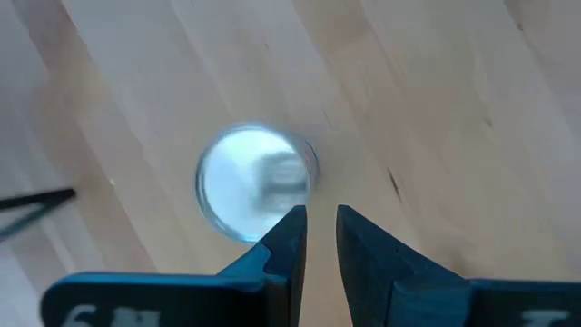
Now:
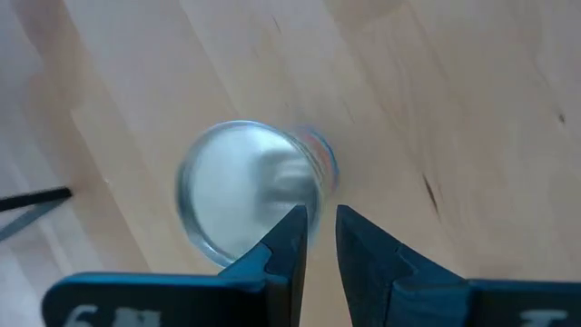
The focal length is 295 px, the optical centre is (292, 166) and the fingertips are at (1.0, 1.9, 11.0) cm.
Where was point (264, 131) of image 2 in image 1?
[266, 134]
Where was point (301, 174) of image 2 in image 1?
[297, 171]
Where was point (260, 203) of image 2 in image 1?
[262, 197]
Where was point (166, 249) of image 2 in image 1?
[170, 246]
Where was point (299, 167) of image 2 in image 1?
[294, 165]
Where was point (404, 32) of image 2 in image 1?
[371, 56]
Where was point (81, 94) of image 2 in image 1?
[87, 103]
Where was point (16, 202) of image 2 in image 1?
[19, 201]
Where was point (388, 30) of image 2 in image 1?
[359, 54]
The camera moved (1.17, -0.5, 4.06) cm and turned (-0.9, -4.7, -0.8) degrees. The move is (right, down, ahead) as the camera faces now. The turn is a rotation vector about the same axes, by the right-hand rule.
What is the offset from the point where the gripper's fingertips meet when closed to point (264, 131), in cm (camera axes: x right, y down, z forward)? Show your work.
Same point in image 1: (266, 134)
Lens distortion: small
Without the rotation = (266, 134) rotated by (0.9, 4.7, 0.8) degrees = (291, 129)
Shift in x = 291 - 264 = 27 px
Pixels from centre = 291 - 292 = -1 px
Depth = (focal length * move right - pixels from centre * move ahead) / shift = (295 * 1.17 - (-1) * 4.06) / 27 = (345.15 - (-4.06)) / 27 = 349.21 / 27 = 12.9 cm
Right of the camera = (x - centre x) * depth / focal length = (264 - 292) * 12.9 / 295 = -1.2 cm
Down from the camera = (y - centre y) * depth / focal length = (131 - 166) * 12.9 / 295 = -1.5 cm
Offset = (right, down, depth) - fingertips = (-1.2, -1.5, 12.9) - (1.0, 1.9, 11.0) = (-2.2, -3.4, 1.9) cm
Would closing now pinch that exact spot? no
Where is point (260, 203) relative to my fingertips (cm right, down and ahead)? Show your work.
Same point in image 1: (262, 197)
Lens distortion: small
Without the rotation = (262, 197) rotated by (0.9, 4.7, 0.8) degrees = (286, 192)
Shift in x = 286 - 260 = 26 px
Pixels from centre = 286 - 292 = -6 px
Depth = (focal length * move right - pixels from centre * move ahead) / shift = (295 * 1.17 - (-6) * 4.06) / 26 = (345.15 - (-24.36)) / 26 = 369.51 / 26 = 14.2 cm
Right of the camera = (x - centre x) * depth / focal length = (260 - 292) * 14.2 / 295 = -1.5 cm
Down from the camera = (y - centre y) * depth / focal length = (203 - 166) * 14.2 / 295 = 1.8 cm
Offset = (right, down, depth) - fingertips = (-1.5, 1.8, 14.2) - (1.0, 1.9, 11.0) = (-2.5, -0.1, 3.2) cm
Would closing now pinch that exact spot? no
